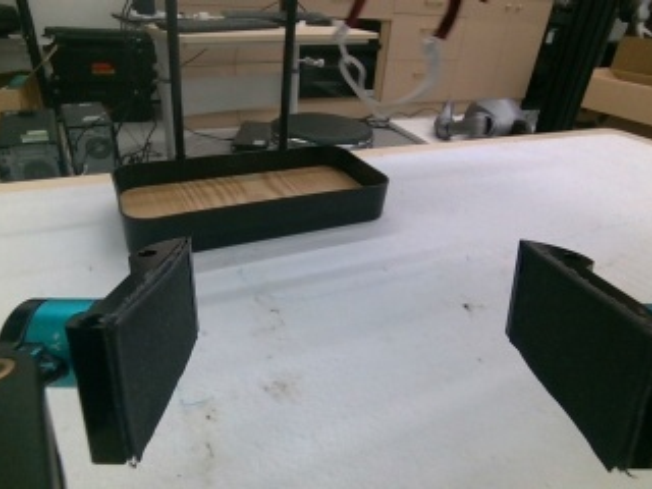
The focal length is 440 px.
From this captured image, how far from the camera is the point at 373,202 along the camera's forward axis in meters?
0.353

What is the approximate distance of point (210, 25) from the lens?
1464 mm

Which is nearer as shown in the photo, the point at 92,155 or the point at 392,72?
the point at 92,155

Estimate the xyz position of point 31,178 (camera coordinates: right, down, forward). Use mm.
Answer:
(-897, -202, 1298)

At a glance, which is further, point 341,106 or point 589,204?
point 341,106

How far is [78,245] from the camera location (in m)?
0.299

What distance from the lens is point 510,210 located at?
0.415 metres

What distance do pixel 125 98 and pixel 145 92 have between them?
0.119 metres

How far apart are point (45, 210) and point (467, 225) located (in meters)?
0.344

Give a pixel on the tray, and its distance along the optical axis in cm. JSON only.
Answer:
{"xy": [245, 219], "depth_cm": 30.4}

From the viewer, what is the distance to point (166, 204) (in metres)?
0.347

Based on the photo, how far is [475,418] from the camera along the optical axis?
0.204 meters

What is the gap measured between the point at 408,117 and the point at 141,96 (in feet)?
5.191

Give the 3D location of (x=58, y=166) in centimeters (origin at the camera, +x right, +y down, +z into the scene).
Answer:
(-83.1, -24.4, 132.6)

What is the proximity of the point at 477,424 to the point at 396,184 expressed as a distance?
0.280m

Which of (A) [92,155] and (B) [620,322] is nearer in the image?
(B) [620,322]

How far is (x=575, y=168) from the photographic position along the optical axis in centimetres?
54.3

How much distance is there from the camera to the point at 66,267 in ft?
0.905
